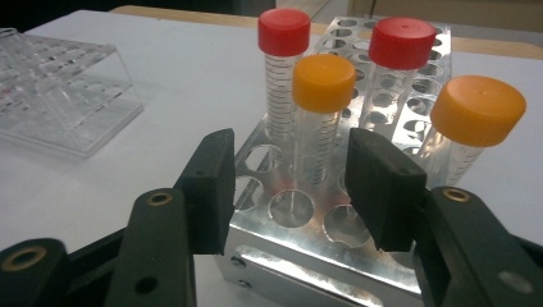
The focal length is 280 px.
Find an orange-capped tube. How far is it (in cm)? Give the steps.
Pixel: (479, 106)
Opposite edges: (436, 102), (483, 149)
Span in the image = √((483 - 436)² + (149 - 102)²) = 66 px
Actual span ≈ 1.8 cm
Distance from the camera = focal length × actual span / span in the image = 280 × 1.8 / 66 = 7.6 cm
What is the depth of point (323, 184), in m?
0.13
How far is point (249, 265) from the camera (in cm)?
13.8
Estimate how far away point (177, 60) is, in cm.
38.3
